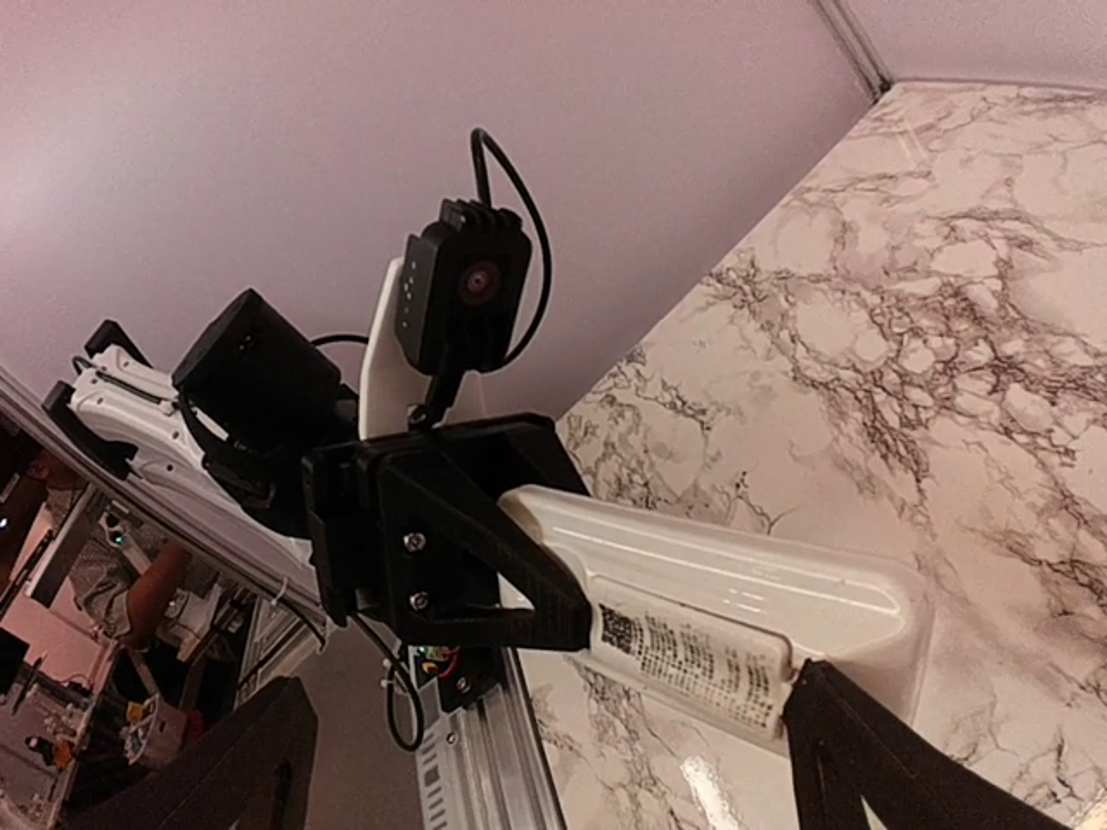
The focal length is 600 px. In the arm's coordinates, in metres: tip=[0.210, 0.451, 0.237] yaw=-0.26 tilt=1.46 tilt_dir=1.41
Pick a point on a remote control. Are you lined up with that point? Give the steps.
Remote control: pixel (684, 661)
Spot straight below the gripper: (887, 829)
Error right in the picture ≈ 0.009 m (as if seen from straight overhead; perspective puts the point's pixel left of the landing spot)
Error up in the picture ≈ 0.019 m
Picture right, in the arm's axes = (cos(yaw), sin(yaw)) = (cos(-0.26), sin(-0.26)) = (0.966, -0.257)
Picture up, in the arm's axes = (-sin(yaw), cos(yaw)) = (0.257, 0.966)
Move = error right × picture right + error up × picture up = 0.009 × (0.966, -0.257) + 0.019 × (0.257, 0.966) = (0.014, 0.016) m
Goal = tip + move = (0.210, 0.451) + (0.014, 0.016) = (0.224, 0.467) m
Length of the move = √(0.014² + 0.016²) = 0.021 m
Lined up (within 0.02 m)? 0.021 ≥ 0.02, so no
